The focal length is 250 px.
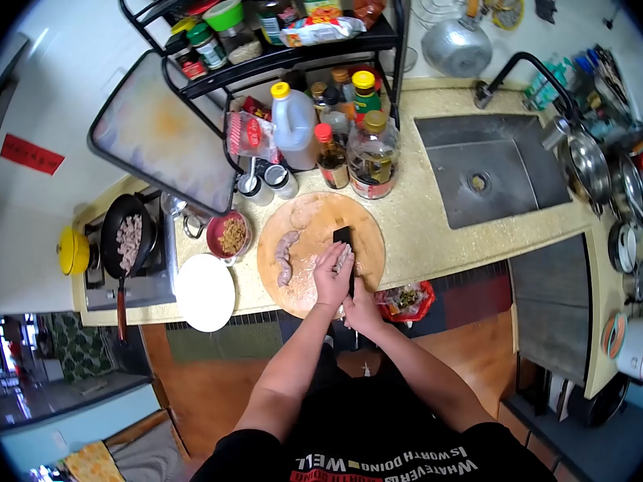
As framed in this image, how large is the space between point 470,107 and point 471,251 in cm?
48.7

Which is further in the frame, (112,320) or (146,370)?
(146,370)

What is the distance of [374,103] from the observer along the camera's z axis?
1.390 ft

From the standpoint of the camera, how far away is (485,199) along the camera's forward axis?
2.733ft

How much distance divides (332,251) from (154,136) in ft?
1.556

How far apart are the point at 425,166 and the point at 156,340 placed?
222.3cm

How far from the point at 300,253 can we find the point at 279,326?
3.311 ft

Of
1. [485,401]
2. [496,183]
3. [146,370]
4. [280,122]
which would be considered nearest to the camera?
[280,122]

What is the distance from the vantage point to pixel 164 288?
2.324 ft

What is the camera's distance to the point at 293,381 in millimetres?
384

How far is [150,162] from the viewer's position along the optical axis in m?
0.387

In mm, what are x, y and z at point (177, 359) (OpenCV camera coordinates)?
(-1139, 920, 1545)

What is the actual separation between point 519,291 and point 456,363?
2.130ft

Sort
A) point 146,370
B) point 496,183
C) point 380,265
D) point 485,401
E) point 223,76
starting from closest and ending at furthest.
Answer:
point 223,76, point 380,265, point 496,183, point 485,401, point 146,370

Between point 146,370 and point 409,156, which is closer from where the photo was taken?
point 409,156

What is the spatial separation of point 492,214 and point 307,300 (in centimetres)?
80.4

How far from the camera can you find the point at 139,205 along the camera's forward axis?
65.0 cm

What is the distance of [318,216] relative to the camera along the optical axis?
642mm

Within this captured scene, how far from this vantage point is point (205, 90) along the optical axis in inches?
14.34

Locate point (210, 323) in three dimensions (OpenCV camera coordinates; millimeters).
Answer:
(-319, 236, 633)

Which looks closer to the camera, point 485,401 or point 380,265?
point 380,265

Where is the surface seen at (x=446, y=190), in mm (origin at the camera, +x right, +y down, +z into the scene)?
(478, -198, 857)

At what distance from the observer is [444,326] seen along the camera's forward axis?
1.336 metres
